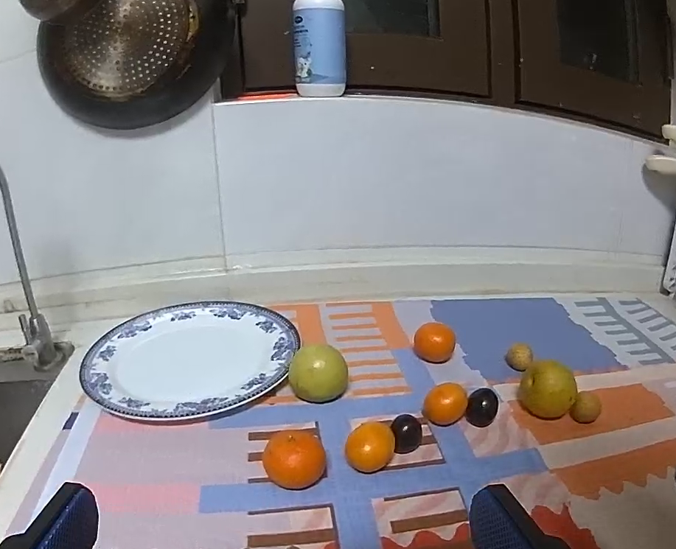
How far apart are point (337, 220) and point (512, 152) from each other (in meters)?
0.251

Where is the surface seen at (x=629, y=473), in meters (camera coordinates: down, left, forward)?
(0.139, -0.235, 0.275)

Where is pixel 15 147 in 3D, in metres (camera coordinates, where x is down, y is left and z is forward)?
(-0.178, 0.381, 0.438)

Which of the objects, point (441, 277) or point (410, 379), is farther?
point (441, 277)

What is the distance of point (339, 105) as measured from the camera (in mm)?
499

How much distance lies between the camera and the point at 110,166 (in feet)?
1.559

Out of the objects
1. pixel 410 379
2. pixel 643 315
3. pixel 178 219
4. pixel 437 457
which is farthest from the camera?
pixel 643 315

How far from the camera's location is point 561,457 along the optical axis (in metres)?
0.298

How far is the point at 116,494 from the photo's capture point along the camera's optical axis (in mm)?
253

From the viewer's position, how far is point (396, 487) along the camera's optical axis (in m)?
0.274

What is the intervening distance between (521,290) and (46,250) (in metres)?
0.640

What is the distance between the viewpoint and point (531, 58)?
1.883ft

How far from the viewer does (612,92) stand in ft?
1.988

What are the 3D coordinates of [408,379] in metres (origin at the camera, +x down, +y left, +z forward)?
(0.093, -0.065, 0.401)

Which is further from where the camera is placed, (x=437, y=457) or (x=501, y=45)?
(x=501, y=45)

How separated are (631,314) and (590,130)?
263 millimetres

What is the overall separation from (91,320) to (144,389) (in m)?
0.205

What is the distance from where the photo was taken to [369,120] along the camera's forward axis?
511 mm

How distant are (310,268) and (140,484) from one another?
33.8 cm

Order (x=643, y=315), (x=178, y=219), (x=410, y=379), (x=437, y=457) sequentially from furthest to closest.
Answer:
1. (x=643, y=315)
2. (x=178, y=219)
3. (x=410, y=379)
4. (x=437, y=457)

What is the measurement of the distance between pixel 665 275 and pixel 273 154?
658 millimetres

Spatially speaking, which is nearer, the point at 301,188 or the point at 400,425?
the point at 400,425

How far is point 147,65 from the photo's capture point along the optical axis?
16.07 inches
